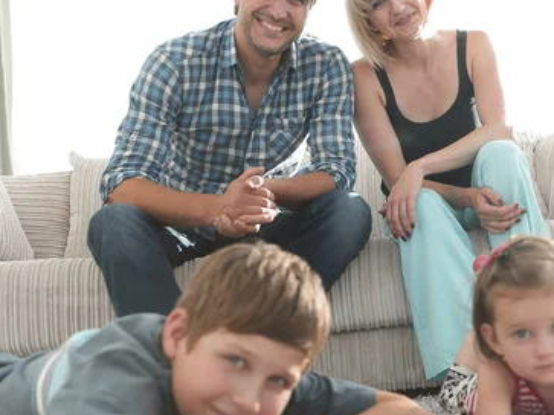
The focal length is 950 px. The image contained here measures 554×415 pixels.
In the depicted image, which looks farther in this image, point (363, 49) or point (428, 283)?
point (363, 49)

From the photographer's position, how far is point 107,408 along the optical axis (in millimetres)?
1016

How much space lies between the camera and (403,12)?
6.98ft

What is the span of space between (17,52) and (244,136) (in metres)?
2.53

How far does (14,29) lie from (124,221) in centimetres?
280

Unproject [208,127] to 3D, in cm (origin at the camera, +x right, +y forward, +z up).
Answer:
(-15, 205, 17)

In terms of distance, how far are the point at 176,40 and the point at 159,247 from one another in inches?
20.5

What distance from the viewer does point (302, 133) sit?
2105mm

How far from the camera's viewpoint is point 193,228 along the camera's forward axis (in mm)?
1927

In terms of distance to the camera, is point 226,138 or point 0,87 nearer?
point 226,138

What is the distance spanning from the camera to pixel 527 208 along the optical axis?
1.86 m

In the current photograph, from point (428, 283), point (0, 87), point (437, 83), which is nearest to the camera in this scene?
point (428, 283)

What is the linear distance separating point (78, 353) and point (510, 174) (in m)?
1.06

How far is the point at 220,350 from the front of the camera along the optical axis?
3.46ft

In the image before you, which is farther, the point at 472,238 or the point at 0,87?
the point at 0,87

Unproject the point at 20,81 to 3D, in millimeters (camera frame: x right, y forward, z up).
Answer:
(-1138, 4260, 558)

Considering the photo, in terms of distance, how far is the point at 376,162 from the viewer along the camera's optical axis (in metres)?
2.13

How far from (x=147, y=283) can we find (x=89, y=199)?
98 centimetres

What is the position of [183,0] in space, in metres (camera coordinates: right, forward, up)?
(-0.42, 4.38, 0.94)

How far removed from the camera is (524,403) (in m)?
1.41

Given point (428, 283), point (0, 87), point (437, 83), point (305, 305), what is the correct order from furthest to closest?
point (0, 87), point (437, 83), point (428, 283), point (305, 305)

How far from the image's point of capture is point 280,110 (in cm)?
208

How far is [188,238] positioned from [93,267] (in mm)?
206
